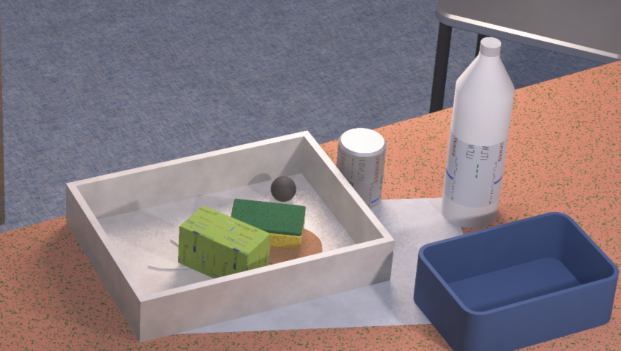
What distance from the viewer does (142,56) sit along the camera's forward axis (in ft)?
17.278

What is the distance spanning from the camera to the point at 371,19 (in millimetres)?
5467

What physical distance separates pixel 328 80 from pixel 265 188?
5.868 feet

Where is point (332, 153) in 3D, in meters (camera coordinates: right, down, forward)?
(0.035, -0.036, 3.558)

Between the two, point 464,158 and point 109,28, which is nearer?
point 464,158

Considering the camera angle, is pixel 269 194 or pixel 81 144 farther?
pixel 81 144

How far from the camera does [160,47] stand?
530.5cm

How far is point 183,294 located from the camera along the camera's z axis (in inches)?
123.35

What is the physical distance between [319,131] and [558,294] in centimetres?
194.4

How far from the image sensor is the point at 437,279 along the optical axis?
317.5cm

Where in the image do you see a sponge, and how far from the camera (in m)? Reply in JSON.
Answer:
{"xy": [273, 220], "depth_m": 3.338}

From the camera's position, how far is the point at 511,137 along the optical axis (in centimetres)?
362.5

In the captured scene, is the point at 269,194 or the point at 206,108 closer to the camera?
the point at 269,194

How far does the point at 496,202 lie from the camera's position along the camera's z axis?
341.4 cm

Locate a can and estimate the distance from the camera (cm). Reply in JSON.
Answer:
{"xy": [363, 162], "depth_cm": 337.7}

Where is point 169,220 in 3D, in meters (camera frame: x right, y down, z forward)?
(-0.215, 0.069, 3.381)

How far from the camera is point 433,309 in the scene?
320.7cm

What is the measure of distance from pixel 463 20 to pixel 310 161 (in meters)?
1.241

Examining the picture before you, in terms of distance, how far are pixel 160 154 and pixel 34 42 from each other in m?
0.540
